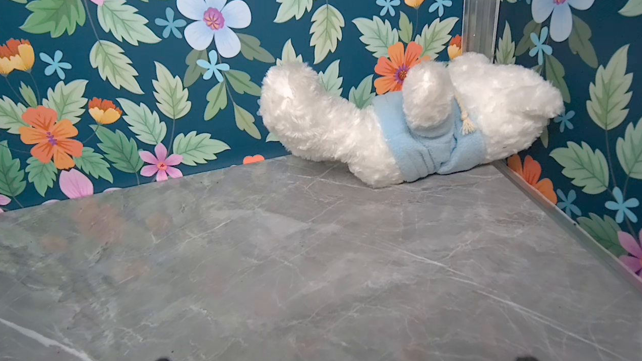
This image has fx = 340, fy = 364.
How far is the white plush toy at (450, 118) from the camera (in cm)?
32.1
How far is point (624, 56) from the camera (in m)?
0.290
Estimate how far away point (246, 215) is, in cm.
38.6
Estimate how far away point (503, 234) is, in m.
0.312
